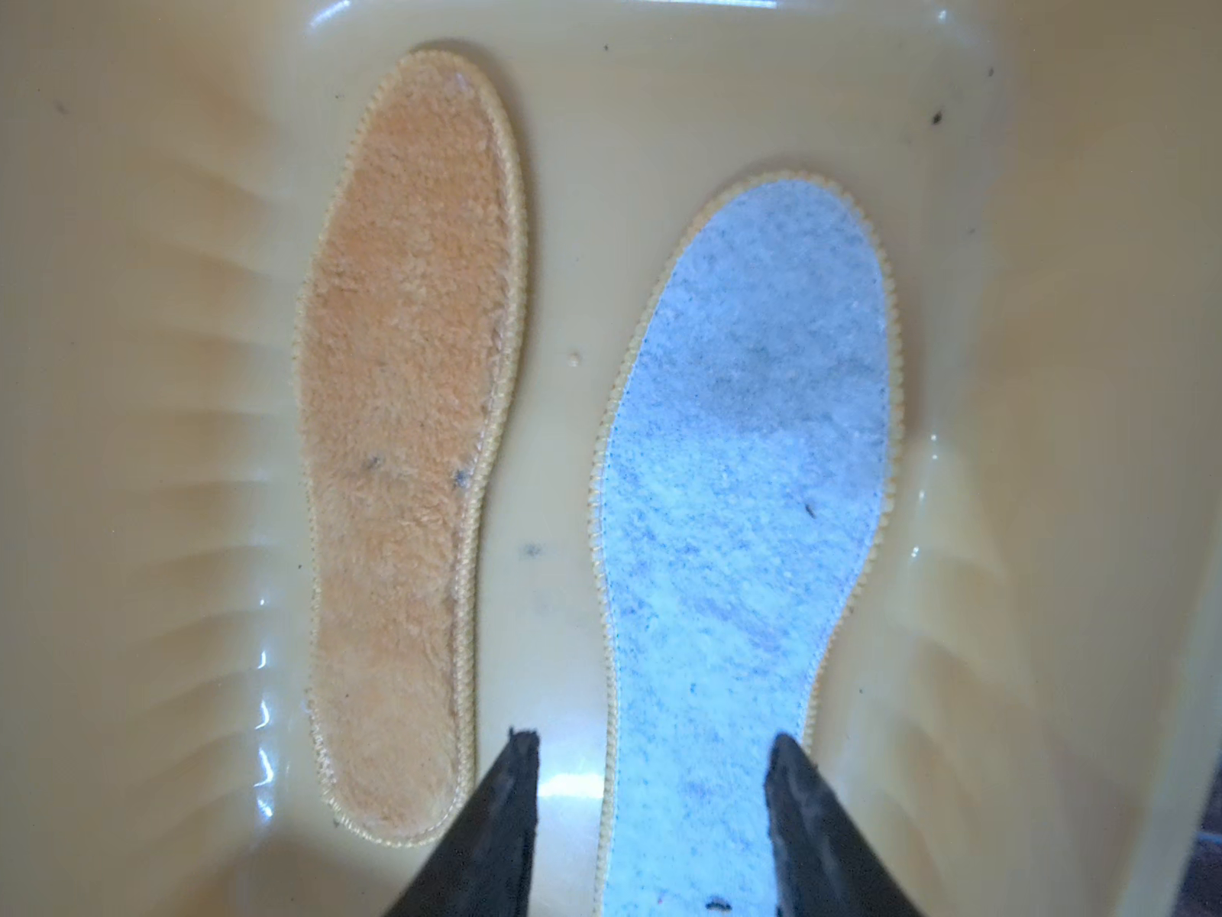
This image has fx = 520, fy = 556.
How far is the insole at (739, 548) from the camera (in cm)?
14.5
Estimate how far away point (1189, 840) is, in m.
0.074
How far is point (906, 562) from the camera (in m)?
0.142
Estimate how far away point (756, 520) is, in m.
0.142
